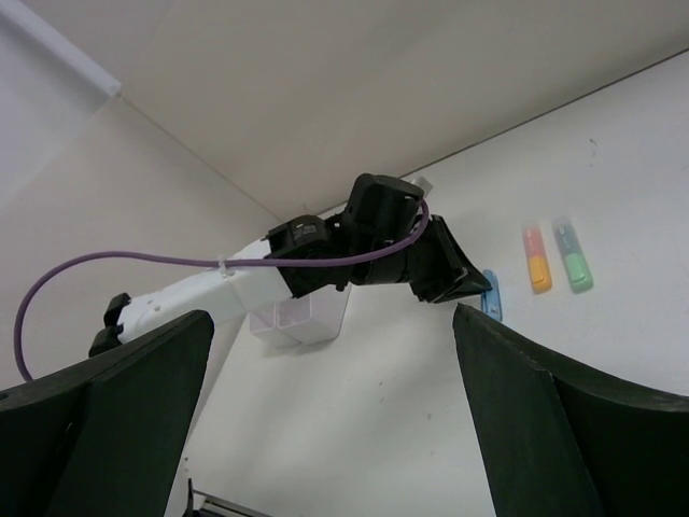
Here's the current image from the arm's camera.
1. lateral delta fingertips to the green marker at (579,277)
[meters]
right by 0.277 m
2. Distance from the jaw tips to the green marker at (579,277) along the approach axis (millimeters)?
219 mm
